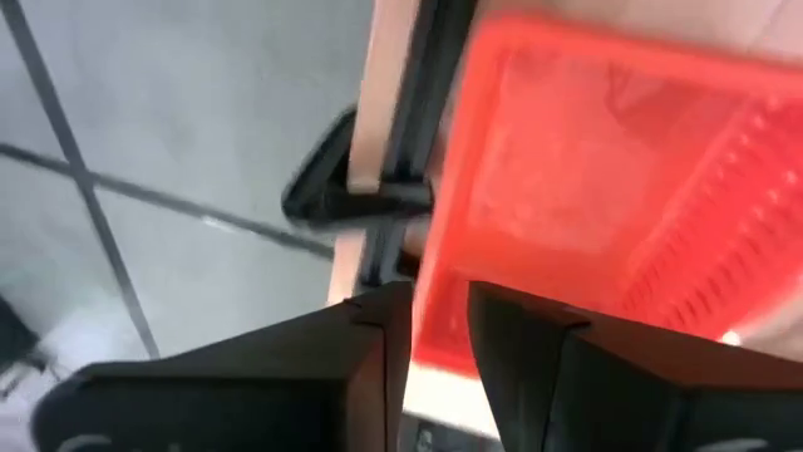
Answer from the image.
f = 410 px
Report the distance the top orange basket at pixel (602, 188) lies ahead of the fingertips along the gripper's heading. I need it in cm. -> 8.5
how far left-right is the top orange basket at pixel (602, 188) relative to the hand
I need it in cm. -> 8.0 to the right
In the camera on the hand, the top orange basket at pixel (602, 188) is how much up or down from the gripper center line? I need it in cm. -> 1.0 up
